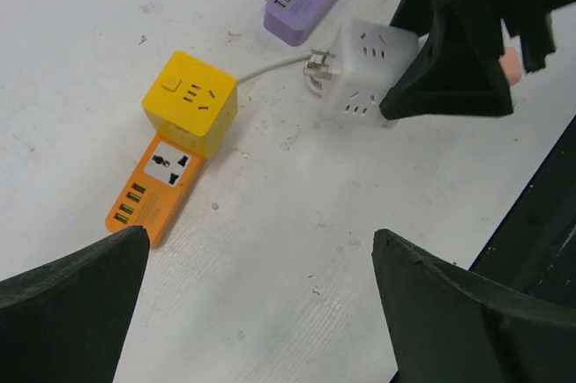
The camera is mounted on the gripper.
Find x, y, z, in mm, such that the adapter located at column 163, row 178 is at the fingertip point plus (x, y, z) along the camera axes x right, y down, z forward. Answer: -95, -30, 202
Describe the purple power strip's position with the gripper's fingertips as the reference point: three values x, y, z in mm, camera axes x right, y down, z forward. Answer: 33, -213, 247
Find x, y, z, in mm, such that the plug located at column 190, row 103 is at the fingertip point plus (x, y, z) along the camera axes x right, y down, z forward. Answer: -60, -88, 155
